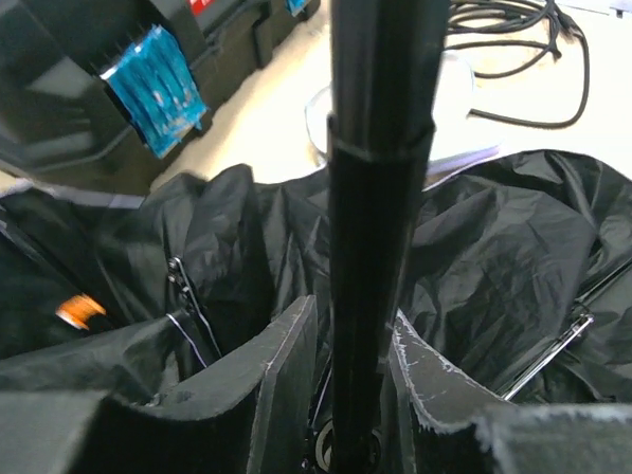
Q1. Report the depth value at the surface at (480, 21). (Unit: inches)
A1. 22.3 inches.

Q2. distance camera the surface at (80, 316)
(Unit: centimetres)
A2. 31.1 centimetres.

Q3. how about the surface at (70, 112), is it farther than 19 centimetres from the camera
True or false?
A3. True.

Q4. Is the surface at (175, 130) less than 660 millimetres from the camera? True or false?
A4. True.

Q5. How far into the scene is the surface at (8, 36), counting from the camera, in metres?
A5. 0.292 metres.

